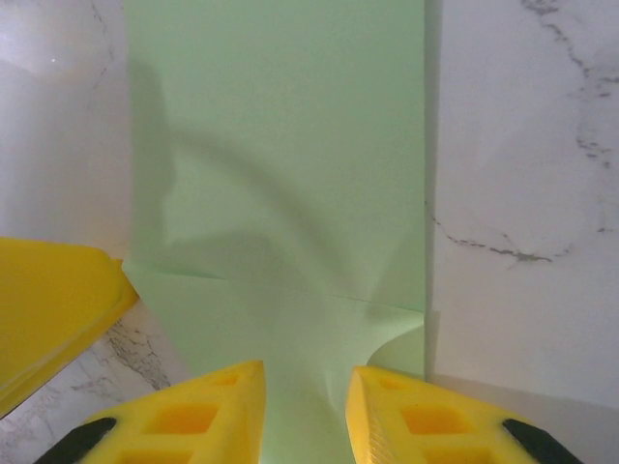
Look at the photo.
How far do the arm's fingertips sit from the paper at 278,246? No need to be exact.
=> 0.04 m
